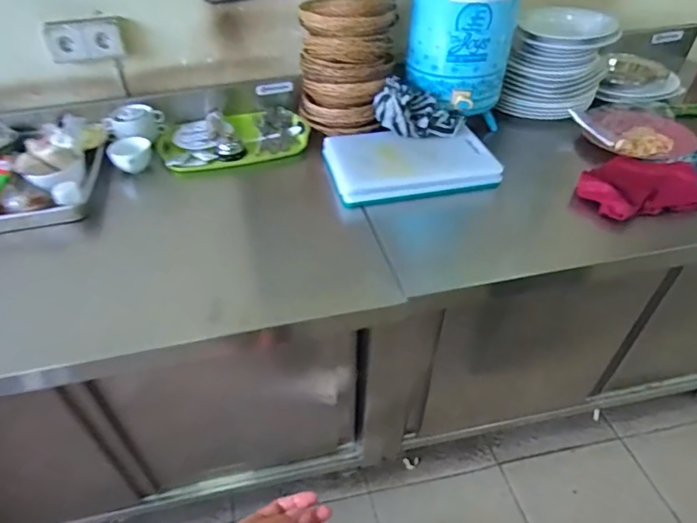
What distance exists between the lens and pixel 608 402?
1341mm

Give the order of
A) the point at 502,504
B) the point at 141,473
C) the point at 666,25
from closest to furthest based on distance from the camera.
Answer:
the point at 141,473 → the point at 502,504 → the point at 666,25

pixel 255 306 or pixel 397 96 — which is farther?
pixel 255 306

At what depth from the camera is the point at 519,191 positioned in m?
1.211

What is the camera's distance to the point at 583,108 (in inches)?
47.61

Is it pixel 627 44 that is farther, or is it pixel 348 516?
pixel 627 44

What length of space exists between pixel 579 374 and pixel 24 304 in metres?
1.513

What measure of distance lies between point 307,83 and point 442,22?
33.2cm

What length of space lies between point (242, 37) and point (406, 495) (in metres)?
1.344

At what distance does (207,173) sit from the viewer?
112.8 cm

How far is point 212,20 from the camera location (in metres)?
1.145

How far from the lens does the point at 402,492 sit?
4.409 ft

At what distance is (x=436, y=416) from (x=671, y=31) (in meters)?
1.295

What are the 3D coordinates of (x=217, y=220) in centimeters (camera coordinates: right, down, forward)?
(-38.0, -11.9, 129.9)

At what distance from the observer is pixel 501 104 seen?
1.188m

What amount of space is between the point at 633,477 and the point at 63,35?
6.056 feet

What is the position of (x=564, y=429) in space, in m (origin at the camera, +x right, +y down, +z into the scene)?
(0.657, 0.518, 1.493)

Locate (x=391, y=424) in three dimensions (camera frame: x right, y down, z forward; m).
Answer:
(0.098, 0.388, 1.114)

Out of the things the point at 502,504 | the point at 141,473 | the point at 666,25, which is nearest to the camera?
the point at 141,473

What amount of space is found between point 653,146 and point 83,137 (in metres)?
1.323

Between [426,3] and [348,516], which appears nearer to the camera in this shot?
[426,3]

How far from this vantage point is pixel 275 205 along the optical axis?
128.4 centimetres

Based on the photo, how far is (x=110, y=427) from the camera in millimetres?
899
